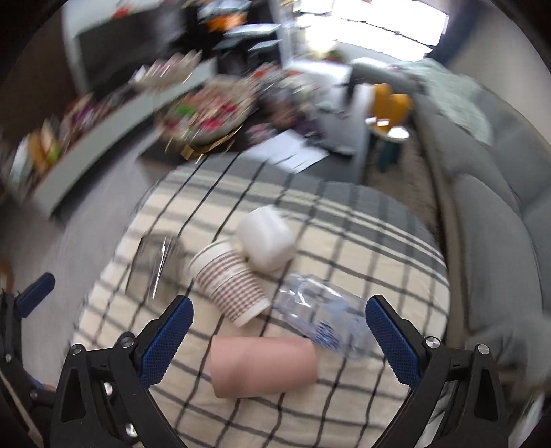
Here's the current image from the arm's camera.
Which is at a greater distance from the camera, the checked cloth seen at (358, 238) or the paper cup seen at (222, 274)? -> checked cloth
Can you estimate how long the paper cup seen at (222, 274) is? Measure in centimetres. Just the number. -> 9.5
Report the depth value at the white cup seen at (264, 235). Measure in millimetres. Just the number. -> 256
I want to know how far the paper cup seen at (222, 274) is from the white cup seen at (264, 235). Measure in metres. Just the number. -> 0.069
